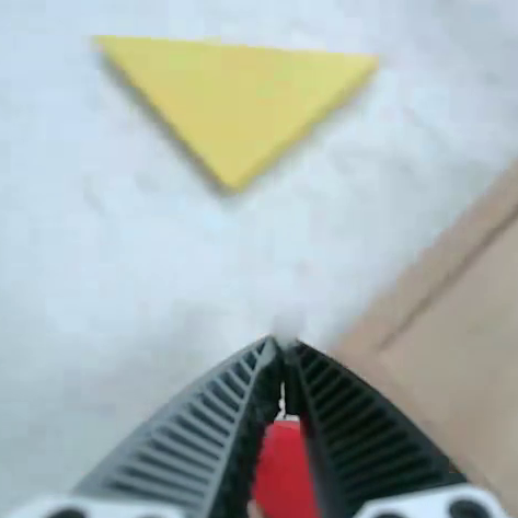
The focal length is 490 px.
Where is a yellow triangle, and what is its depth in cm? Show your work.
Location: (237, 103)
Edges: (227, 185), (238, 46)
Span in the image = sqrt((238 - 227)**2 + (185 - 46)**2) = 139 px
Physical span ~ 4.6 cm
Distance = focal length * physical span / span in the image = 490 * 4.6 / 139 = 16.2 cm
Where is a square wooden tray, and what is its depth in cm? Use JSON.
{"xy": [497, 342], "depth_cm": 16.1}
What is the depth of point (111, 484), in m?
0.081
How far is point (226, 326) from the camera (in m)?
0.164
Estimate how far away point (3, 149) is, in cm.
17.3
